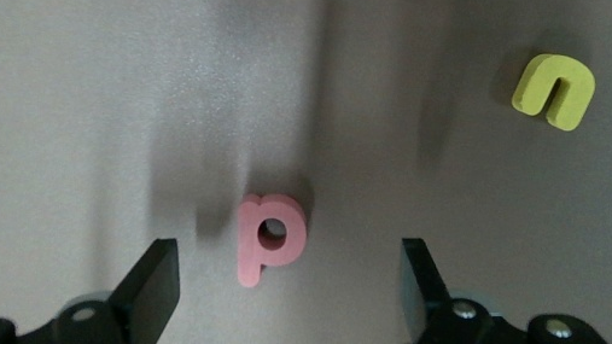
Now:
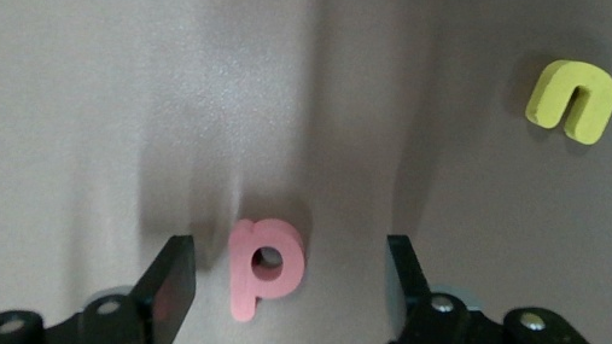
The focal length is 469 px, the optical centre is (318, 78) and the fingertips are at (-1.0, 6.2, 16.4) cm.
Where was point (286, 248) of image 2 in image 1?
[290, 221]
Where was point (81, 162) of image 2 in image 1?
[101, 137]
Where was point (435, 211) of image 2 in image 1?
[428, 192]
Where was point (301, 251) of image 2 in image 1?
[303, 224]
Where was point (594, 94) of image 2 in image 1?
[574, 86]
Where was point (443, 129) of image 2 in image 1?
[436, 115]
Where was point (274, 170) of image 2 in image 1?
[280, 149]
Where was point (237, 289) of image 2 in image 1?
[243, 257]
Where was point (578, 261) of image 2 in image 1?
[557, 238]
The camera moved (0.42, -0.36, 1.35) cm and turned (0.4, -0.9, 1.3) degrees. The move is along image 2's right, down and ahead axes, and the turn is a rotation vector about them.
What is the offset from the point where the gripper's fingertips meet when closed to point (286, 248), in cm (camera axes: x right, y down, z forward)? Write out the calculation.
Same point in image 1: (290, 221)
Lens distortion: small
With the camera's turn undone = (290, 221) rotated by (-0.4, 0.9, -1.3) degrees = (301, 225)
Parallax in y = 225 − 248 = -23 px
Pixels from centre = 225 − 78 = 147 px
Depth = (focal length × move down − pixels from centre × move ahead) / parallax = (469 × (-0.36) − 147 × 1.35) / (-23) = (-168.84 − 198.45) / (-23) = -367.29 / (-23) = 16.0 cm
Right of the camera = (x − centre x) × depth / focal length = (286 − 318) × 16.0 / 469 = -1.1 cm
Down from the camera = (y − centre y) × depth / focal length = (248 − 78) × 16.0 / 469 = 5.8 cm
From the fingertips = (right, down, depth) − fingertips = (-1.1, 5.8, 16.0) − (-1.0, 6.2, 16.4) = (-0.1, -0.4, -0.4) cm
Would closing now pinch that exact spot? yes
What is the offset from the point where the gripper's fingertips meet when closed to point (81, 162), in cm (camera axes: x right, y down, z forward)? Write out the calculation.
Same point in image 1: (101, 137)
Lens distortion: small
With the camera's turn undone = (101, 137) rotated by (-0.4, 0.9, -1.3) degrees = (111, 145)
Parallax in x = 111 − 81 = 30 px
Pixels from centre = 111 − 318 = -207 px
Depth = (focal length × move right − pixels from centre × move ahead) / parallax = (469 × 0.42 − (-207) × 1.35) / 30 = (196.98 − (-279.45)) / 30 = 476.43 / 30 = 15.9 cm
Right of the camera = (x − centre x) × depth / focal length = (81 − 318) × 15.9 / 469 = -8.0 cm
Down from the camera = (y − centre y) × depth / focal length = (162 − 78) × 15.9 / 469 = 2.8 cm
From the fingertips = (right, down, depth) − fingertips = (-8.0, 2.8, 15.9) − (-1.0, 6.2, 16.4) = (-7.0, -3.4, -0.5) cm
Would closing now pinch that exact spot? no
